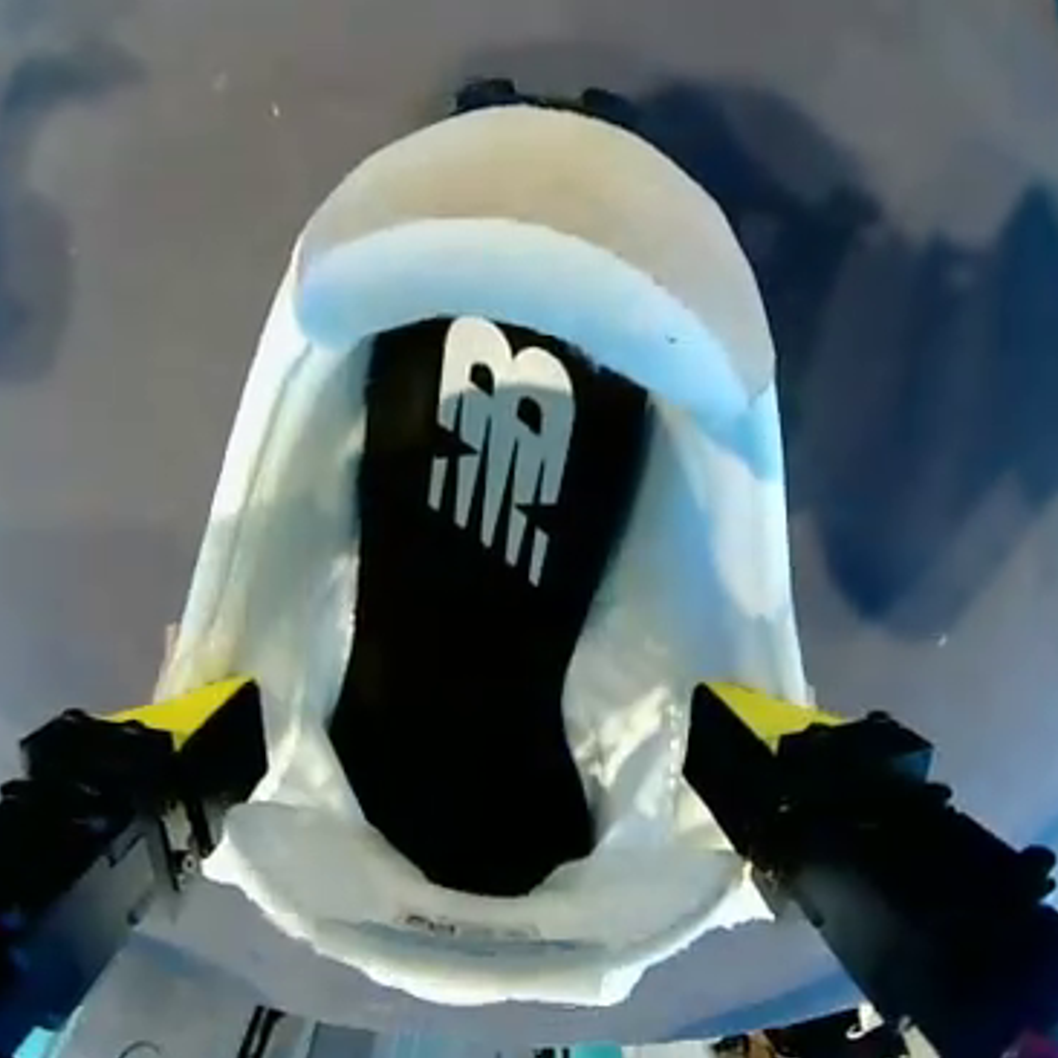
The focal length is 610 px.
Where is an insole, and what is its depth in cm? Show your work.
Location: (504, 443)
Edges: (356, 590), (586, 620)
Size in pixels = √((586 − 356)² + (620 − 590)²) = 232 px
Real size ≈ 5.3 cm
Depth = focal length × real size ÷ size in pixels = 610 × 5.3 ÷ 232 = 13.9 cm
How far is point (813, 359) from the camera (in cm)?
15.9
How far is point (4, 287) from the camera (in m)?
0.168
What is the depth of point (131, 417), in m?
0.178
